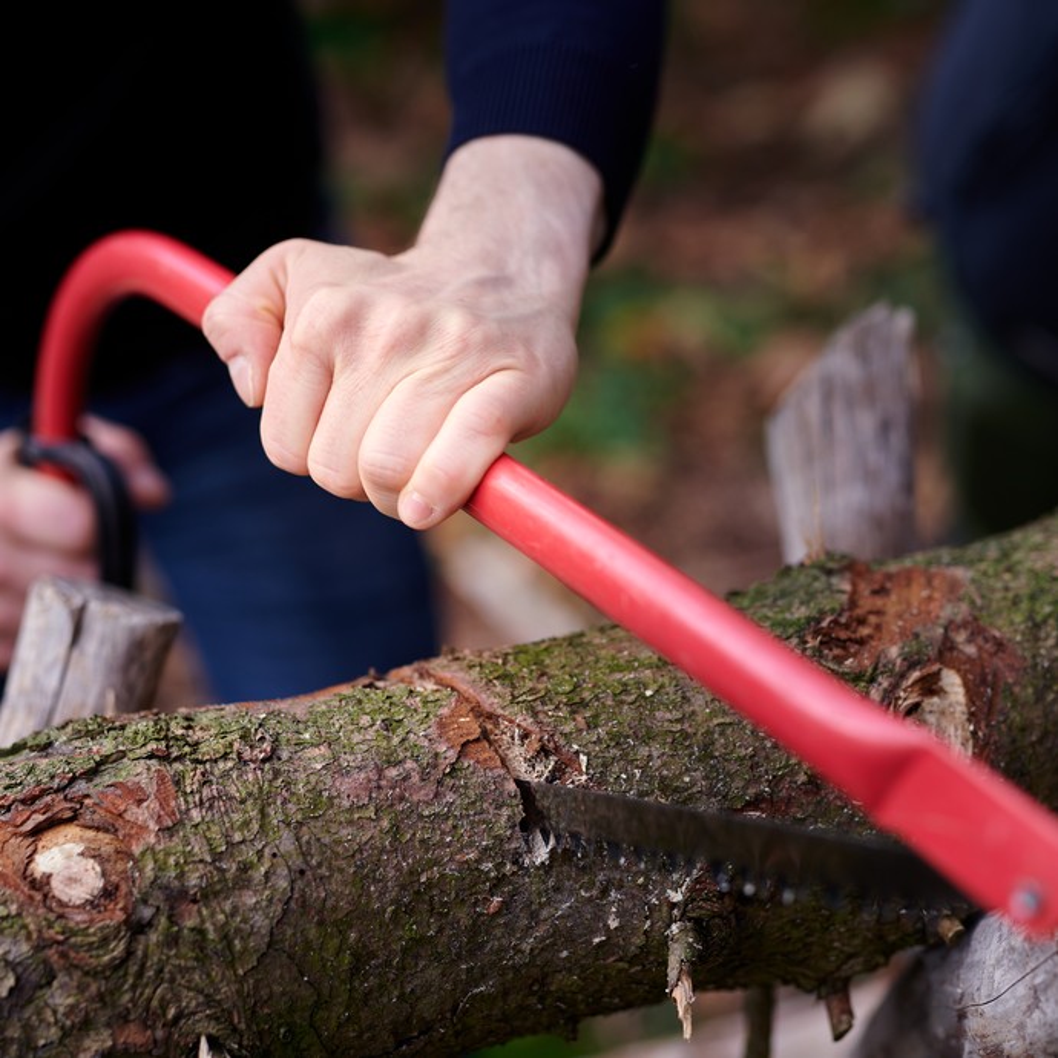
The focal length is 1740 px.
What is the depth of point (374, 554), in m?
1.12
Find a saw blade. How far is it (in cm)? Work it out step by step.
Pixel: (742, 848)
Endpoints: (525, 799), (969, 903)
Size in pixels = sqrt((969 - 525)^2 + (903 - 799)^2) = 456 px
Actual size ≈ 16.6 cm
Distance = focal length * actual size / size in pixels = 1740 * 16.6 / 456 = 63.3 cm
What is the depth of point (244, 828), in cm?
61.9
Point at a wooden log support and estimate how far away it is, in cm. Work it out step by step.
Pixel: (848, 443)
Endpoints: (830, 551), (876, 305)
Size in pixels = sqrt((876 - 830)^2 + (551 - 305)^2) = 250 px
Actual size ≈ 12.3 cm
Distance = focal length * actual size / size in pixels = 1740 * 12.3 / 250 = 85.6 cm
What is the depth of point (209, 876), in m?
0.61
